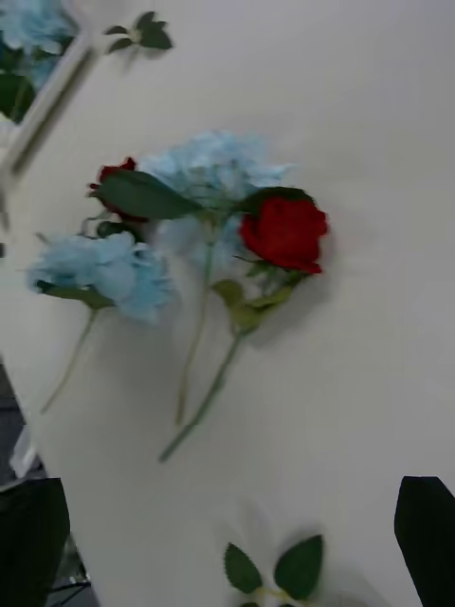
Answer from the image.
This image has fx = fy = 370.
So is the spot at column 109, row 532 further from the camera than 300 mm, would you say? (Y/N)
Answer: Y
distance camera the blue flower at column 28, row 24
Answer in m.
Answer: The depth is 0.650 m.
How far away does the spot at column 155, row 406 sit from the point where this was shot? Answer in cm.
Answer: I'd estimate 43.1 cm.
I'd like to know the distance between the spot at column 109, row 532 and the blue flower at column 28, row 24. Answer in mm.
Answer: My estimate is 816 mm.
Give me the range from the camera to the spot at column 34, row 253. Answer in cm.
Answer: Estimated at 65.0 cm.
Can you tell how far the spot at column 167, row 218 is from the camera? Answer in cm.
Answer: Its depth is about 33.8 cm.
